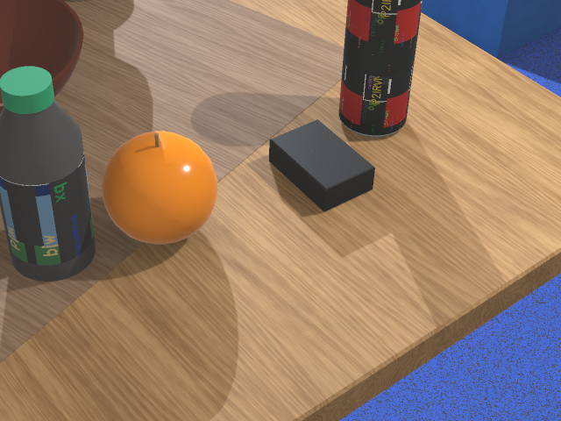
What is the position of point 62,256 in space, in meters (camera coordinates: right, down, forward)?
(-0.140, 0.029, 0.672)

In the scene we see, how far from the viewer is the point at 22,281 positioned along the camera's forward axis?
0.683m

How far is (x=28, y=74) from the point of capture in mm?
616

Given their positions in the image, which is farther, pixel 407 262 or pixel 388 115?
pixel 388 115

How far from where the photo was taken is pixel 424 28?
0.925 meters

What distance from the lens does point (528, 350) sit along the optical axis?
154.7 cm

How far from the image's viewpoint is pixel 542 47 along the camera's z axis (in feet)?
7.064

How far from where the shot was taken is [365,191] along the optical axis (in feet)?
2.483

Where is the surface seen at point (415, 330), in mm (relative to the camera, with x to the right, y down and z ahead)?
(85, 75, 662)

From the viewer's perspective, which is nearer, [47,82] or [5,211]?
[47,82]

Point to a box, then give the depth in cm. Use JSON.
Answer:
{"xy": [321, 165], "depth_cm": 74.5}

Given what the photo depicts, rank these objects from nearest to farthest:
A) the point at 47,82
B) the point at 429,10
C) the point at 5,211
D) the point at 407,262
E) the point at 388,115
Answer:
the point at 47,82 < the point at 5,211 < the point at 407,262 < the point at 388,115 < the point at 429,10

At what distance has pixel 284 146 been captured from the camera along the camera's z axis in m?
0.761

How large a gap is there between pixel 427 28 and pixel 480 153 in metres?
0.175

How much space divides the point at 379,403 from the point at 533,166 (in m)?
0.747

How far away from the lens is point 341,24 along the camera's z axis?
0.925 meters

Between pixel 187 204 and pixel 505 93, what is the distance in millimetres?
318

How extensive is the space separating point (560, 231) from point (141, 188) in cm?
29.3
